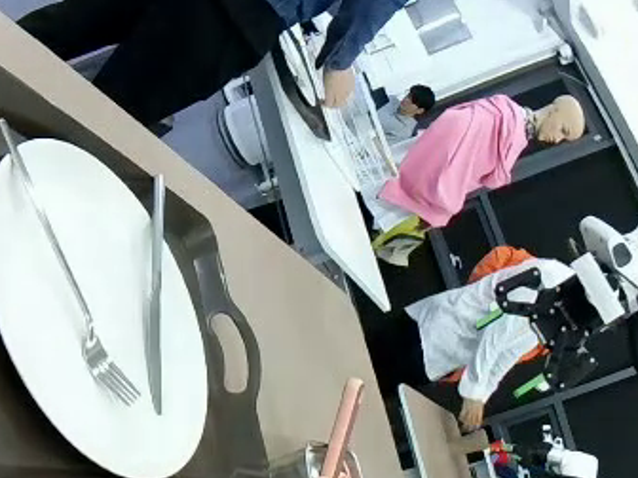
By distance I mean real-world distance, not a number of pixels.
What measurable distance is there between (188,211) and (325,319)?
1.576ft

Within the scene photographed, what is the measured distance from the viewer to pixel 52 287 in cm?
42.1

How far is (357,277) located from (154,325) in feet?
3.736

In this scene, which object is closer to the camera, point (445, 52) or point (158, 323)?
point (158, 323)

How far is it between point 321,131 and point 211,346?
1.212 m

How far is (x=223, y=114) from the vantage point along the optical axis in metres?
3.319

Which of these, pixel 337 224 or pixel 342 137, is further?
pixel 342 137

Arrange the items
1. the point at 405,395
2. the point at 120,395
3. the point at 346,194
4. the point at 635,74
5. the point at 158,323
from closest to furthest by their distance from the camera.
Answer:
the point at 120,395 → the point at 158,323 → the point at 346,194 → the point at 405,395 → the point at 635,74

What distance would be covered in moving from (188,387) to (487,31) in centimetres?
431.9

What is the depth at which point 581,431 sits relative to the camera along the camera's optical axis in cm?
435.8

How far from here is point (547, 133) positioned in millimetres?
2949

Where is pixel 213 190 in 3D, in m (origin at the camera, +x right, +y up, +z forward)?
(-0.128, 0.060, 0.838)

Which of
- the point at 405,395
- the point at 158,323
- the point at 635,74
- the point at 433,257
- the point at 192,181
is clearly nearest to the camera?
the point at 158,323

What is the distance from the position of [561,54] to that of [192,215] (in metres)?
4.205

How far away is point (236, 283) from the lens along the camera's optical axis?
0.795m

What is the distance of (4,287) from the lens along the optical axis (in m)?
0.366

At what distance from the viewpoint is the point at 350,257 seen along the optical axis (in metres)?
1.642

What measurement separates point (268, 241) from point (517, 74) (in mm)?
4002

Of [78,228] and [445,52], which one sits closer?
[78,228]

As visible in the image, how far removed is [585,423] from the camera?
14.288ft

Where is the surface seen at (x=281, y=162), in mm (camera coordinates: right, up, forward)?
(-80, 170, 1511)

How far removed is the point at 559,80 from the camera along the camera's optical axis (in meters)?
4.454

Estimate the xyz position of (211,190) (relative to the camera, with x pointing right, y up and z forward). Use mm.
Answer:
(-129, 60, 829)
